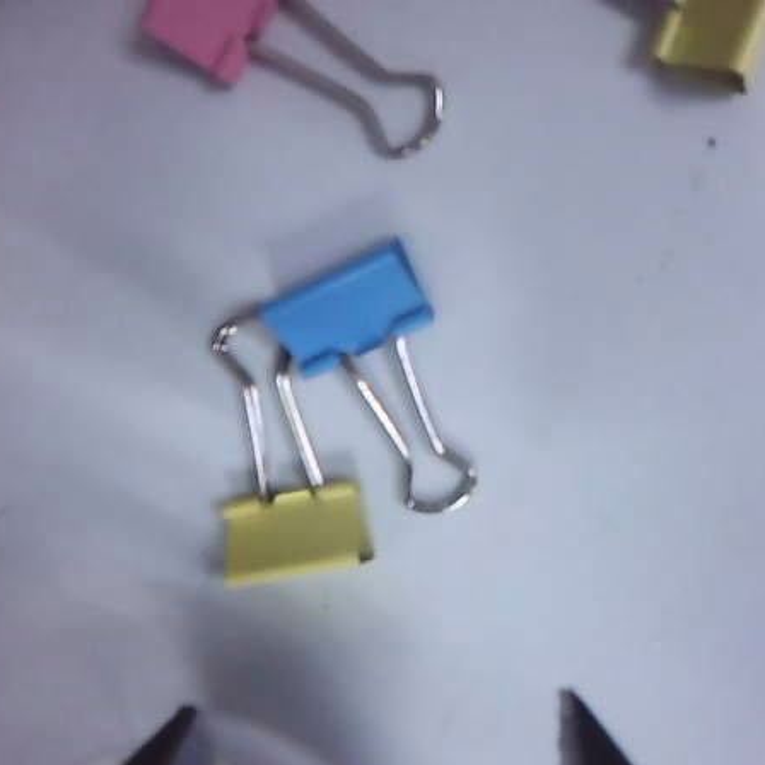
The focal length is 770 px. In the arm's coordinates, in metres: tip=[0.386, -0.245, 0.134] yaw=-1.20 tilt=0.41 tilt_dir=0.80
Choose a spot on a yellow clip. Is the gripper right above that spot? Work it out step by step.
Yellow clip: pixel (712, 38)
Going straight down, the gripper lands at: (456, 576)
Offset right in the picture ≈ 0.039 m
Offset up in the picture ≈ 0.091 m
Picture right, in the arm's axes = (cos(yaw), sin(yaw)) = (cos(-1.20), sin(-1.20)) = (0.362, -0.932)
Picture up, in the arm's axes = (-sin(yaw), cos(yaw)) = (0.932, 0.362)
Move = offset right × picture right + offset up × picture up = 0.039 × (0.362, -0.932) + 0.091 × (0.932, 0.362) = (0.099, -0.003) m
Target = tip + move = (0.386, -0.245) + (0.099, -0.003) = (0.485, -0.248) m
Distance to move = √(0.099² + (-0.003)²) = 0.099 m
Lined up (within 0.02 m)? 0.099 ≥ 0.02, so no
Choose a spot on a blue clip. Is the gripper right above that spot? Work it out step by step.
Blue clip: pixel (367, 299)
Going straight down, the gripper lands at: (456, 576)
Offset right in the picture ≈ -0.015 m
Offset up in the picture ≈ 0.051 m
Picture right, in the arm's axes = (cos(yaw), sin(yaw)) = (cos(-1.20), sin(-1.20)) = (0.362, -0.932)
Picture up, in the arm's axes = (-sin(yaw), cos(yaw)) = (0.932, 0.362)
Move = offset right × picture right + offset up × picture up = -0.015 × (0.362, -0.932) + 0.051 × (0.932, 0.362) = (0.042, 0.032) m
Target = tip + move = (0.386, -0.245) + (0.042, 0.032) = (0.428, -0.213) m
Distance to move = √(0.042² + 0.032²) = 0.053 m
Lined up (within 0.02 m)? 0.053 ≥ 0.02, so no
